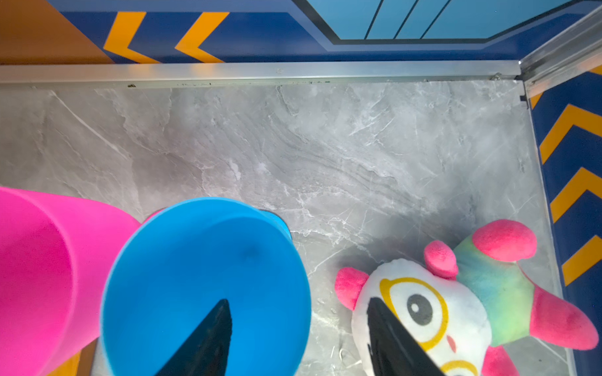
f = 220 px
how far between point column 208, row 161 and point column 429, row 178
[cm] Tell me briefly.
About 26.9 centimetres, straight-line.
Answer this for the image: point column 141, row 300 closer to the camera than point column 52, row 113? (Y/N)
Y
What's the camera-distance offset of point column 429, row 178 beyond point column 62, row 220, in cm? Tell me briefly.
About 18.5 centimetres further away.
Work out how far point column 187, row 144 is from the camera's viewpoint. [cm] Tell me briefly.
25.9 centimetres from the camera.
What is the distance between the camera and point column 208, row 161, in cm? Tell me briefly.
About 25.9 centimetres.
